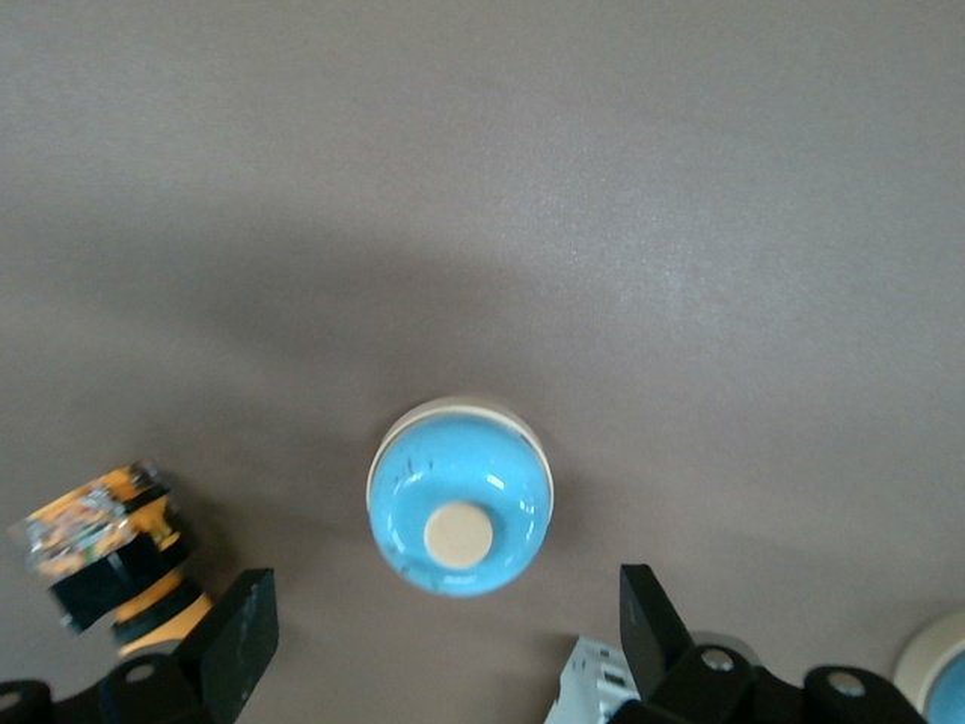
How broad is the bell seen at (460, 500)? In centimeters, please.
6
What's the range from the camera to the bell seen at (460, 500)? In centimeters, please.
17
